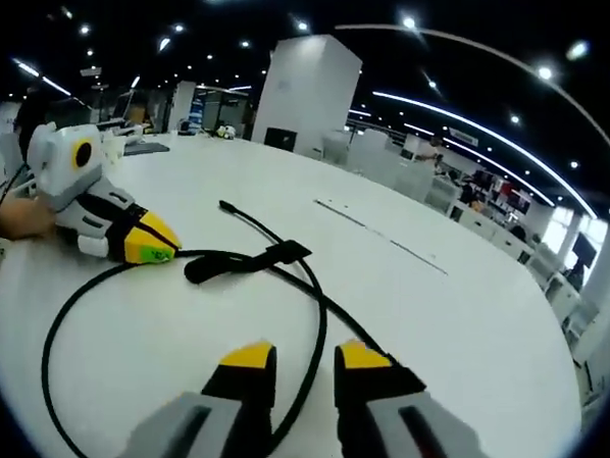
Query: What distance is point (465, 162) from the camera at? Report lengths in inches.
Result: 196.2 in from the camera.
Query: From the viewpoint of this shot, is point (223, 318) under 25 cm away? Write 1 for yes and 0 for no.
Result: 1
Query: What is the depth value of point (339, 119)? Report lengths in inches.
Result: The depth is 122.9 in.
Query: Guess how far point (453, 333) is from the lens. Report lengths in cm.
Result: 16.8 cm from the camera.
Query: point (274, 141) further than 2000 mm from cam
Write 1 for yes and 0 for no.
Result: 1
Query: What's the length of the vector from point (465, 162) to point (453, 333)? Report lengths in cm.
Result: It comes to 711.1 cm.
